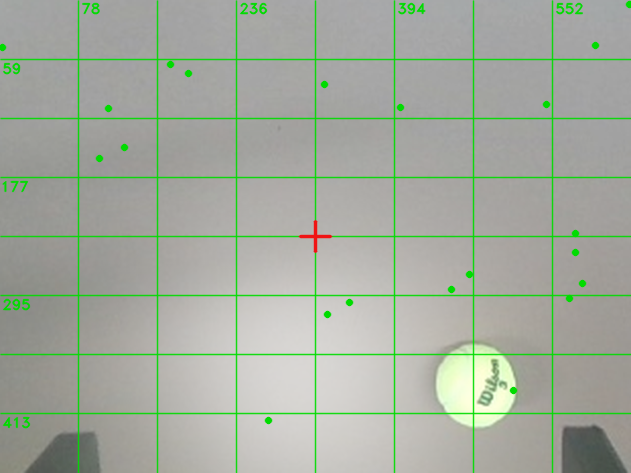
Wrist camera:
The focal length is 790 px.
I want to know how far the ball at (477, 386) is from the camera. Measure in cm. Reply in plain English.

The camera sees the ball at (477, 386) at a depth of 65.5 cm.

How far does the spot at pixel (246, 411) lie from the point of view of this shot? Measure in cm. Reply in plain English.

In this image, the depth of the spot at pixel (246, 411) is roughly 74.2 cm.

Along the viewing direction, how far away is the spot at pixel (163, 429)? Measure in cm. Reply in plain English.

The range from the camera to the spot at pixel (163, 429) is 75.4 cm.

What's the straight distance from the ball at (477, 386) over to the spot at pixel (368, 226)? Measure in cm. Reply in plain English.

Measured in 3D, the distance from the ball at (477, 386) to the spot at pixel (368, 226) is 16.1 cm.

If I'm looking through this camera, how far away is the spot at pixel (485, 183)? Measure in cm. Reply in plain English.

Relative to the camera, the spot at pixel (485, 183) sits at a depth of 65.8 cm.

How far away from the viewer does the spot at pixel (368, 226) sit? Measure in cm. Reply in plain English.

The spot at pixel (368, 226) is at a depth of 67.8 cm.

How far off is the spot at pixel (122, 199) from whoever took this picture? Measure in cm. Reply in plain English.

From where the picture was taken, the spot at pixel (122, 199) is about 68.7 cm away.

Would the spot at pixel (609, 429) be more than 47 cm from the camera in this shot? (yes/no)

Yes

